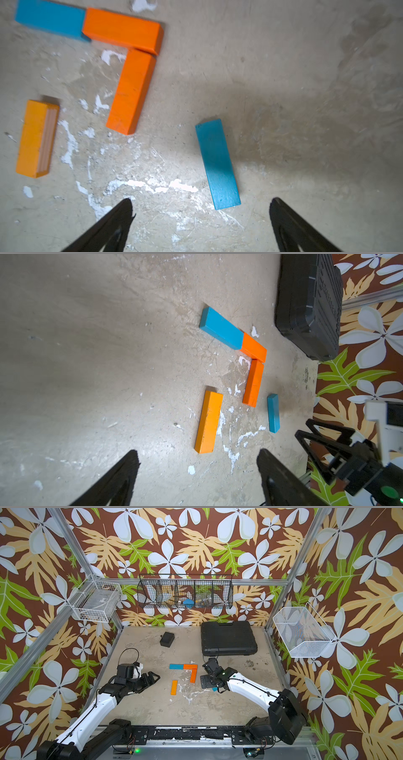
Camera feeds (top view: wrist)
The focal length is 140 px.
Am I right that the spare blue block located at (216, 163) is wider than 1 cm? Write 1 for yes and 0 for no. 1
